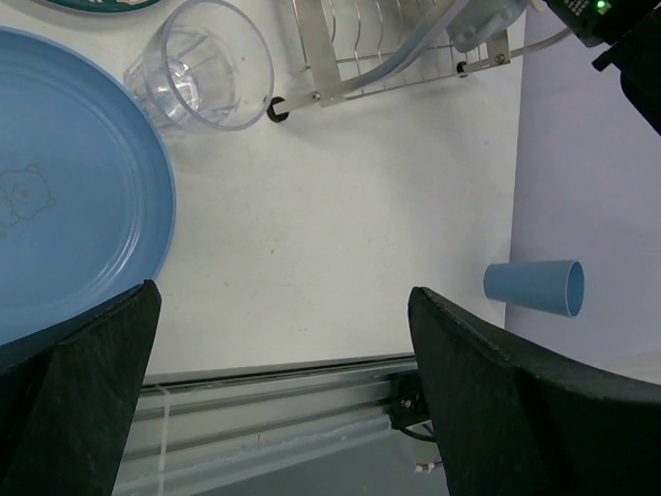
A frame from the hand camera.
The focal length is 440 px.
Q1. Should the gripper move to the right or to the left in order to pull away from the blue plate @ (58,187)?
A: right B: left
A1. A

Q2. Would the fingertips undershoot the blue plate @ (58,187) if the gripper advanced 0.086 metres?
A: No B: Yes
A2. B

